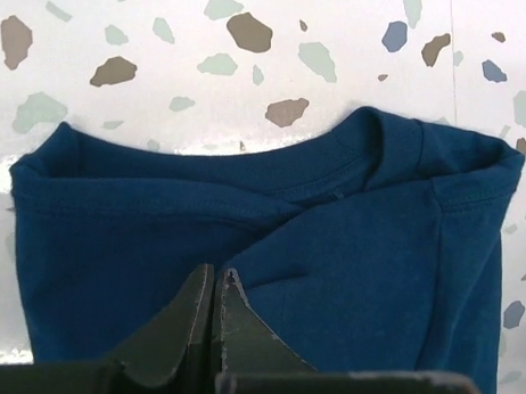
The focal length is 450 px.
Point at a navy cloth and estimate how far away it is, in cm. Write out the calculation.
Location: (359, 230)
Endpoints: (16, 217), (500, 260)
Apparent span = √((500 − 16)² + (260 − 217)²) = 486 px
Physical span ≈ 22.3 cm
Depth = focal length × physical span / apparent span = 450 × 22.3 / 486 = 20.6 cm
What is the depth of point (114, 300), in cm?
18.4
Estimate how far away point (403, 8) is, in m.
0.210
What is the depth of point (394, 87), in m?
0.212
